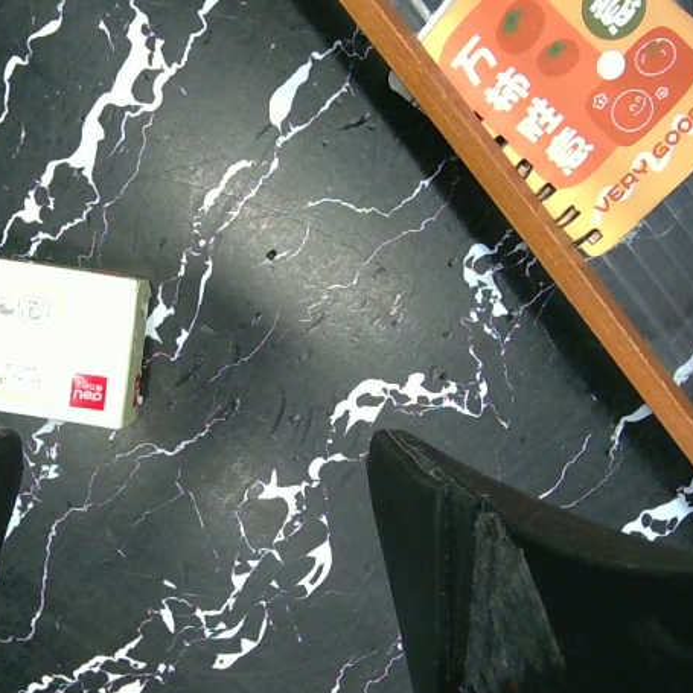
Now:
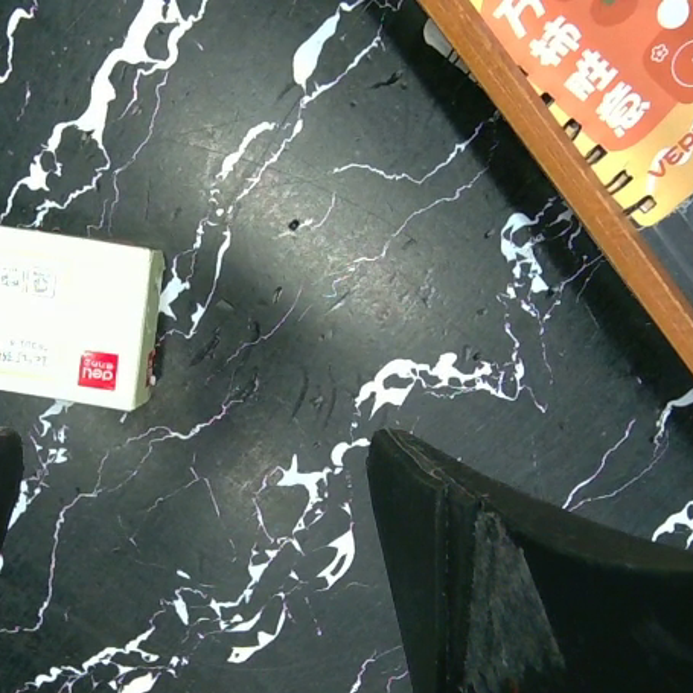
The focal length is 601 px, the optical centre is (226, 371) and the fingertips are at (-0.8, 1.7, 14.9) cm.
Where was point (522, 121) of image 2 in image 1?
[476, 163]
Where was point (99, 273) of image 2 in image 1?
[90, 301]
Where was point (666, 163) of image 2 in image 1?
[610, 199]
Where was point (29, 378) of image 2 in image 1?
[23, 399]
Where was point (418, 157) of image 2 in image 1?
[385, 192]
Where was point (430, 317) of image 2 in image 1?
[399, 340]
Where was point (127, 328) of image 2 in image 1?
[115, 351]
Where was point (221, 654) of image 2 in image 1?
[206, 661]
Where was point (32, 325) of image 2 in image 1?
[27, 349]
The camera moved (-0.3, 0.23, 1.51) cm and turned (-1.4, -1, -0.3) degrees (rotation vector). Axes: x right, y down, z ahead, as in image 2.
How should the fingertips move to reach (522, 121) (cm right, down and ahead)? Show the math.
Same point in image 1: (476, 163)
Lens distortion: small, but the point shifts too little to triangulate reliably
Depth ≈ 18.5 cm
Right of the camera = (x - centre x) * depth / focal length = (522 - 226) * 18.5 / 601 = 9.1 cm
Down from the camera = (y - centre y) * depth / focal length = (121 - 371) * 18.5 / 601 = -7.7 cm
Offset = (right, down, depth) - fingertips = (9.1, -7.7, 18.5) - (-0.8, 1.7, 14.9) = (9.9, -9.4, 3.6) cm
Between the fingers? no
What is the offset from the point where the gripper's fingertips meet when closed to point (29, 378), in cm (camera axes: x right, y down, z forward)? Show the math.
Same point in image 1: (23, 399)
Lens distortion: small
Corrected for the turn = (23, 399) rotated by (1.4, 1, 0.3) degrees = (35, 383)
Shift in x = 35 - 29 = 6 px, too small to triangulate
Depth ≈ 19.9 cm
Right of the camera = (x - centre x) * depth / focal length = (29 - 226) * 19.9 / 601 = -6.5 cm
Down from the camera = (y - centre y) * depth / focal length = (378 - 371) * 19.9 / 601 = 0.2 cm
Offset = (right, down, depth) - fingertips = (-6.5, 0.2, 19.9) - (-0.8, 1.7, 14.9) = (-5.7, -1.5, 5.0) cm
Between the fingers? no
